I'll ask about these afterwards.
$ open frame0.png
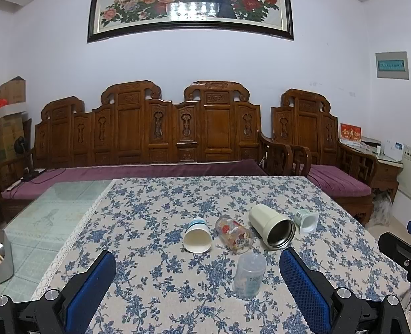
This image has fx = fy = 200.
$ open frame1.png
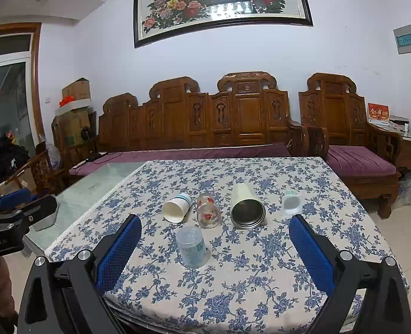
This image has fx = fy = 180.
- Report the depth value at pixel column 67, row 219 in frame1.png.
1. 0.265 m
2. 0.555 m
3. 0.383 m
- 2.
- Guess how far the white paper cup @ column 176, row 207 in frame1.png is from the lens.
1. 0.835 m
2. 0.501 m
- 2.
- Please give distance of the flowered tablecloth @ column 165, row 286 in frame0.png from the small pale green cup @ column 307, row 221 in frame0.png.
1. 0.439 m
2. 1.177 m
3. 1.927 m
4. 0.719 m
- 1.
